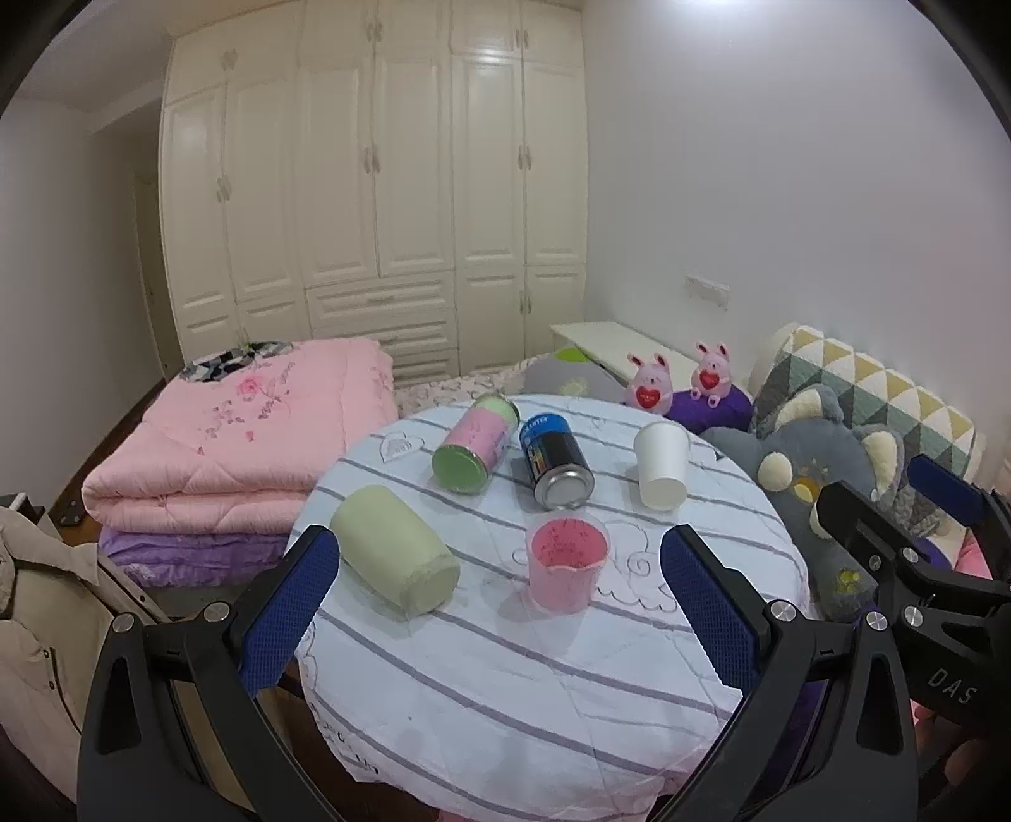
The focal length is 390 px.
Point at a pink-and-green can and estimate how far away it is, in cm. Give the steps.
Position in the image: (474, 443)
Endpoints: (450, 430), (499, 457)
Size in pixels = √((499 − 450)² + (457 − 430)²) = 56 px
Actual size ≈ 6.2 cm
Depth = focal length × actual size / size in pixels = 390 × 6.2 / 56 = 43.2 cm
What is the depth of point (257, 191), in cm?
142.1
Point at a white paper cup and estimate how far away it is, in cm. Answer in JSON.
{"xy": [661, 465], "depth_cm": 38.9}
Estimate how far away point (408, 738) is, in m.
0.19
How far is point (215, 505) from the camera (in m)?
0.73
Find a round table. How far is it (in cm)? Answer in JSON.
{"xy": [506, 683], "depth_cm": 23.5}
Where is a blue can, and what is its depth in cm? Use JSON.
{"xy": [556, 468], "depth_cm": 38.5}
